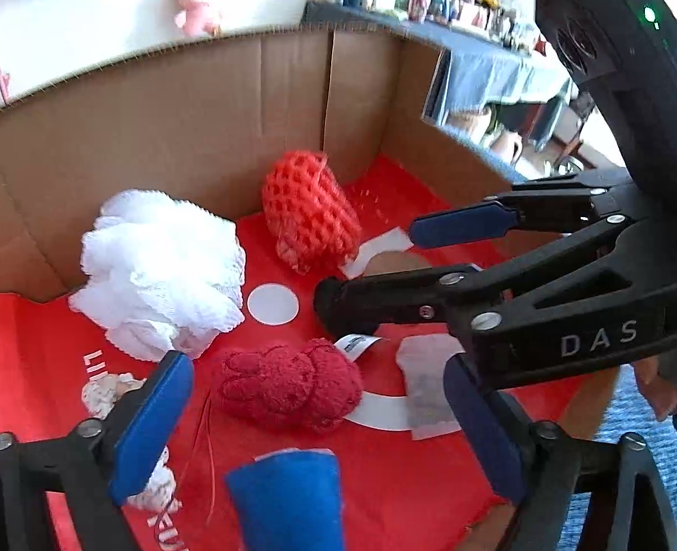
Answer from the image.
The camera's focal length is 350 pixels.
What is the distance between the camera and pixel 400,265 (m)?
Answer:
0.241 m
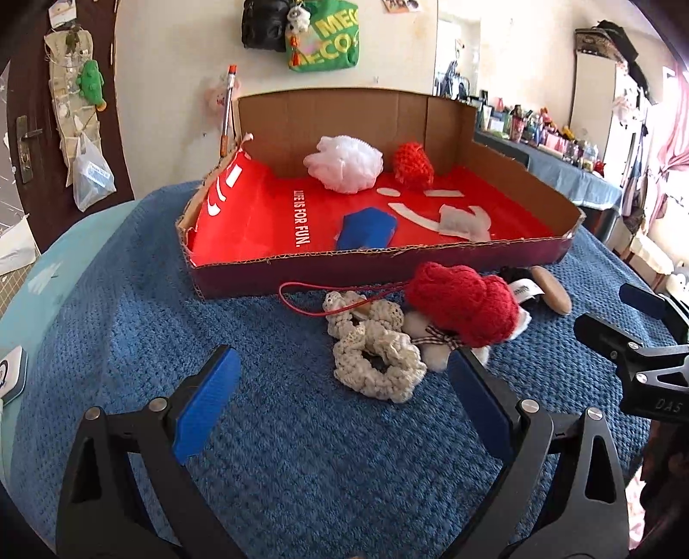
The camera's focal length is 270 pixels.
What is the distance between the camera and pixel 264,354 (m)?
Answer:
0.150 m
